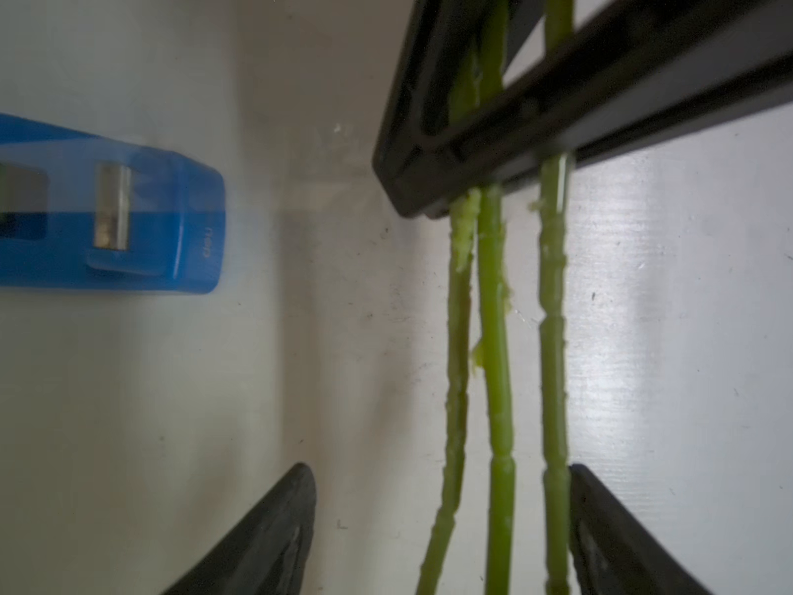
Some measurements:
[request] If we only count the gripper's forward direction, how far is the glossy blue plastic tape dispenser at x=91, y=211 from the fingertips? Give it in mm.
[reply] Around 45 mm.
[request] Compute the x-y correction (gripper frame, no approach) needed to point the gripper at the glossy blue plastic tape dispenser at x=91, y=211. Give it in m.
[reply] 0.114 m left, 0.063 m up.
